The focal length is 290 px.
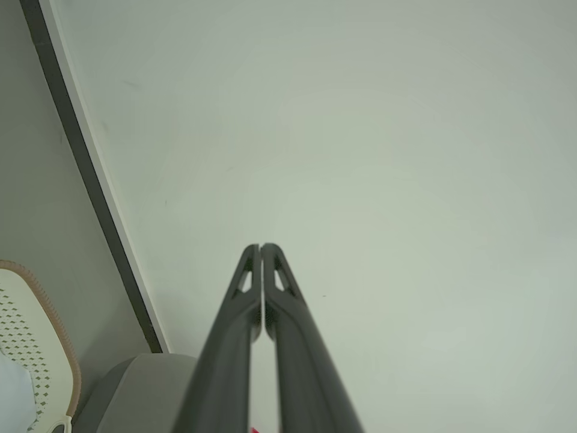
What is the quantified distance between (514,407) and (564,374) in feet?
0.70

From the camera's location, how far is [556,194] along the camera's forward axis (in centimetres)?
74.7

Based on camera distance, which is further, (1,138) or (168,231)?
(168,231)

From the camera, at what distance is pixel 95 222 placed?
718 millimetres

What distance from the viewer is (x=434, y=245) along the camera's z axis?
0.80m

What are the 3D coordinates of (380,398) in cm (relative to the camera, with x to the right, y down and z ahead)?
(33.8, 66.8, 107.1)

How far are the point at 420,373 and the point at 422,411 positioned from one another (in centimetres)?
22.7

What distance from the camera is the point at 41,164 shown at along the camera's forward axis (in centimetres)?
55.7

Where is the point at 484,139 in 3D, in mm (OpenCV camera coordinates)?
(431, -170, 691)

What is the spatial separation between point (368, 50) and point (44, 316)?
0.74m

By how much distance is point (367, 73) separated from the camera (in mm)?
628

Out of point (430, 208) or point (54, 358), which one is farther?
point (430, 208)

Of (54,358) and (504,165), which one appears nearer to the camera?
(54,358)

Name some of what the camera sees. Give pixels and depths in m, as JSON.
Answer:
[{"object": "basket", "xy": [26, 312], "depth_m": 0.380}]

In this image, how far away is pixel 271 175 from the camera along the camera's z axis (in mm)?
710

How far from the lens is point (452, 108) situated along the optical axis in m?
0.66

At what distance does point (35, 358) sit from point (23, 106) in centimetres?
48.2

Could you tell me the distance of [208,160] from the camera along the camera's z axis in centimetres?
68.8
